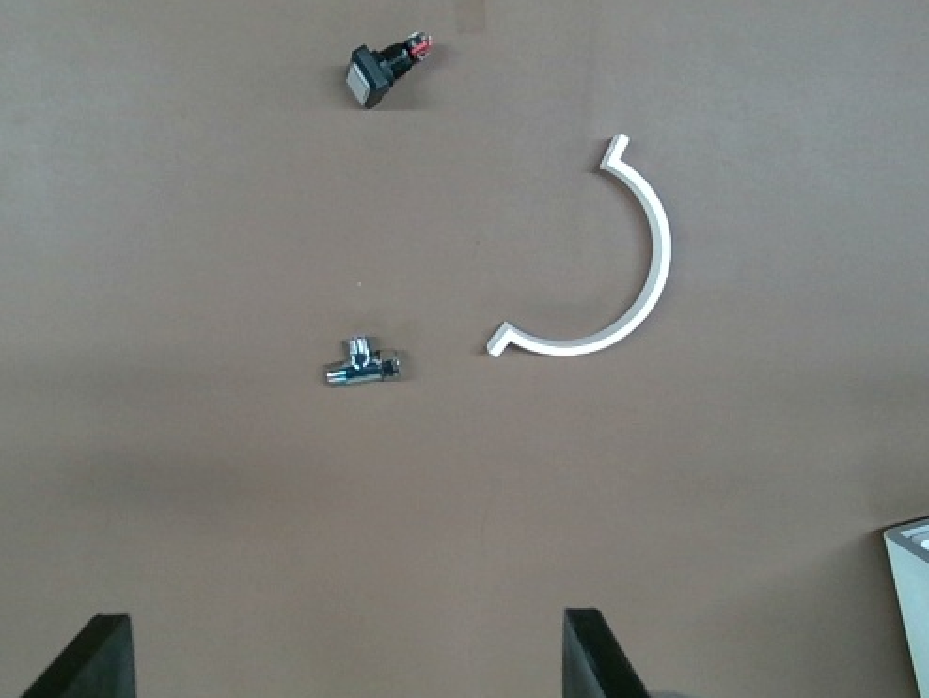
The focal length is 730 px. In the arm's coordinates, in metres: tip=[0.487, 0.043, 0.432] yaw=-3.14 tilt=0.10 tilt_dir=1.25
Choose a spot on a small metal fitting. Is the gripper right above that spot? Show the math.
Small metal fitting: pixel (367, 364)
Going straight down, the gripper lands at: (401, 329)
Gap right in the image ~ -0.027 m
Gap up in the image ~ -0.026 m
Image right, in the arm's axes = (cos(yaw), sin(yaw)) = (cos(-3.14), sin(-3.14)) = (-1.000, -0.002)
Image up, in the arm's axes = (-sin(yaw), cos(yaw)) = (0.002, -1.000)
Move = gap right * image right + gap up * image up = -0.027 * (-1.000, -0.002) + (-0.026) * (0.002, -1.000) = (0.027, 0.026) m
Goal = tip + move = (0.487, 0.043) + (0.027, 0.026) = (0.514, 0.069) m
Length of the move = sqrt(0.027**2 + 0.026**2) = 0.037 m
Lined up (within 0.02 m)? 0.037 >= 0.02, so no
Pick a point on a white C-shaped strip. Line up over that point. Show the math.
White C-shaped strip: pixel (506, 335)
Going straight down, the gripper lands at: (401, 329)
Gap right in the image ~ 0.083 m
Gap up in the image ~ -0.005 m
Image right, in the arm's axes = (cos(yaw), sin(yaw)) = (cos(-3.14), sin(-3.14)) = (-1.000, -0.002)
Image up, in the arm's axes = (-sin(yaw), cos(yaw)) = (0.002, -1.000)
Move = gap right * image right + gap up * image up = 0.083 * (-1.000, -0.002) + (-0.005) * (0.002, -1.000) = (-0.083, 0.005) m
Goal = tip + move = (0.487, 0.043) + (-0.083, 0.005) = (0.404, 0.048) m
Length of the move = sqrt((-0.083)**2 + 0.005**2) = 0.083 m
Lined up before moving (within 0.02 m)? 0.083 >= 0.02, so no
